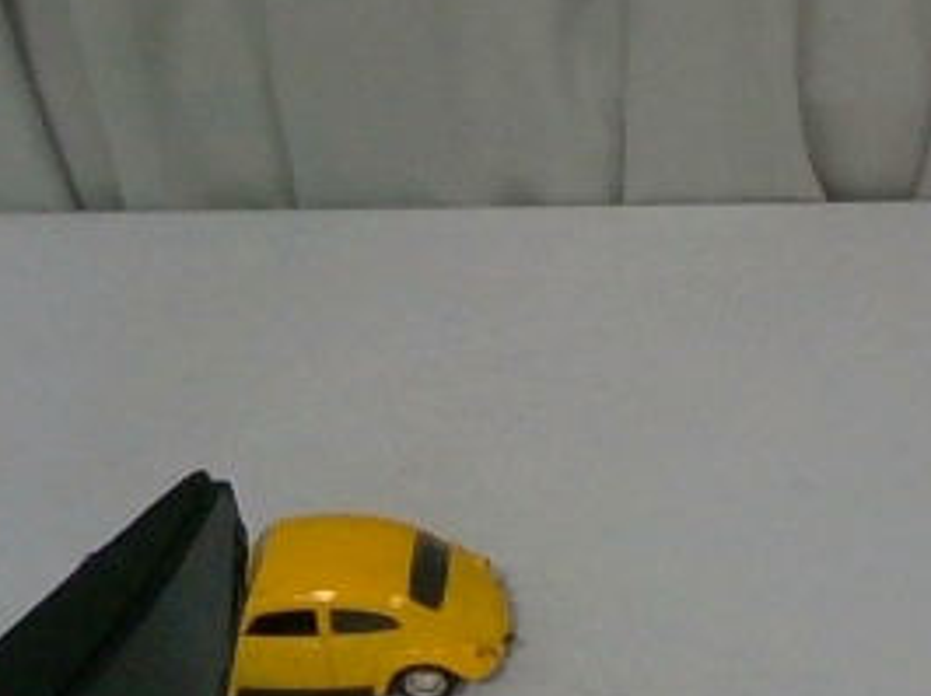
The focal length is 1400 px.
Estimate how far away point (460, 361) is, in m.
0.537
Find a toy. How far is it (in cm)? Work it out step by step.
Position in the image: (369, 606)
Endpoints: (372, 515), (372, 694)
Span in the image = 694 - 515 = 179 px
Physical span ≈ 4.8 cm
Distance from the camera = focal length · physical span / span in the image = 1400 · 4.8 / 179 = 37.5 cm
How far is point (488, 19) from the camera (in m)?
0.561
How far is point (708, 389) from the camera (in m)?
0.521
